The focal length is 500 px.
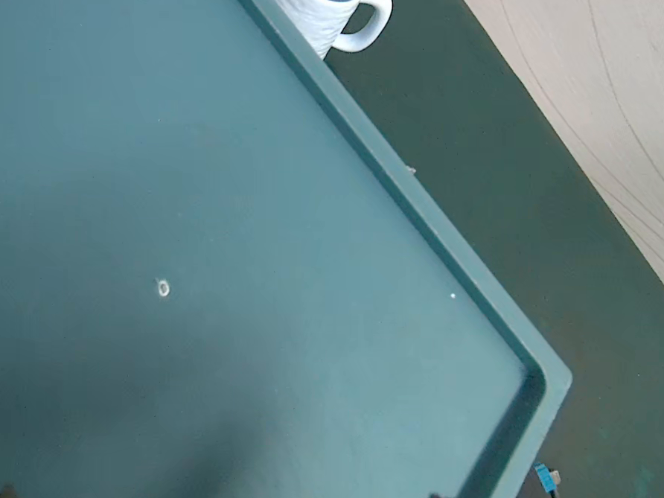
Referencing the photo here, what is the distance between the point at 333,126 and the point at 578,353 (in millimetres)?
473

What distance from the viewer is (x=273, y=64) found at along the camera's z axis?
16.2 cm

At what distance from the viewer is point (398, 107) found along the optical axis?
0.532 metres

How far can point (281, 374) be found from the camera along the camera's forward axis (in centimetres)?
12.9

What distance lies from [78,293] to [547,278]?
0.536m

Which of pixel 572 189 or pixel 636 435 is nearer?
pixel 636 435

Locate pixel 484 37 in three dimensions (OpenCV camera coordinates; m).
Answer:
(0.176, -0.243, 0.666)

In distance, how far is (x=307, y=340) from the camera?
13.7 centimetres

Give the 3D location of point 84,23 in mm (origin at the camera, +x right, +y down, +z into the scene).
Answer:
(-70, -60, 130)

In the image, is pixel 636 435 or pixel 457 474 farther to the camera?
pixel 636 435

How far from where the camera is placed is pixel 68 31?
12.7 cm

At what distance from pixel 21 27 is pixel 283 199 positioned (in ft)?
0.277

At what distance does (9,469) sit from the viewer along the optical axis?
0.292ft

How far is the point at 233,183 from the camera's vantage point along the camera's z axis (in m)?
0.140

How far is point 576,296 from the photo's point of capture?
23.09 inches

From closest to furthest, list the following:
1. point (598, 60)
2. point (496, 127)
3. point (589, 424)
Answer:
point (589, 424)
point (496, 127)
point (598, 60)

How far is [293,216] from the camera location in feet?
0.483

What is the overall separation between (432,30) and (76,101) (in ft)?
1.818

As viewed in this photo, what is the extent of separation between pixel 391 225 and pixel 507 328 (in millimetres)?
48

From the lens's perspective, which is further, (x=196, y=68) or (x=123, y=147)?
(x=196, y=68)

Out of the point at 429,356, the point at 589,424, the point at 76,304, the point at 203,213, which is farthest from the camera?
the point at 589,424

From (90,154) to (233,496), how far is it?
8.6 cm

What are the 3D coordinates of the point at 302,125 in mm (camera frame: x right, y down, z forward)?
(-11, -37, 160)
